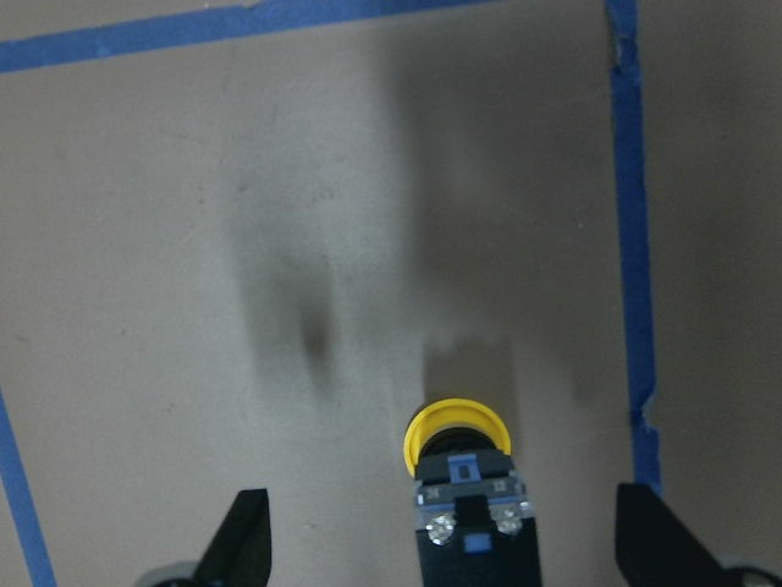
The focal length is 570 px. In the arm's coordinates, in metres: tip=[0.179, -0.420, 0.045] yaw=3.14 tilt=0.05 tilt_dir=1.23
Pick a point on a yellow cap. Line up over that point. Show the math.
Yellow cap: pixel (455, 412)
Spot straight below the gripper: (438, 499)
Offset right in the picture: about 0.009 m
Offset up in the picture: about 0.008 m
Picture right, in the arm's axes = (cos(yaw), sin(yaw)) = (cos(3.14), sin(3.14)) = (-1.000, 0.002)
Picture up, in the arm's axes = (-sin(yaw), cos(yaw)) = (-0.002, -1.000)
Move = offset right * picture right + offset up * picture up = 0.009 * (-1.000, 0.002) + 0.008 * (-0.002, -1.000) = (-0.009, -0.008) m
Goal = tip + move = (0.179, -0.420) + (-0.009, -0.008) = (0.170, -0.428) m
Distance to move = sqrt((-0.009)^2 + (-0.008)^2) = 0.012 m
Lined up already (within 0.02 m)? 0.012 < 0.02, so yes
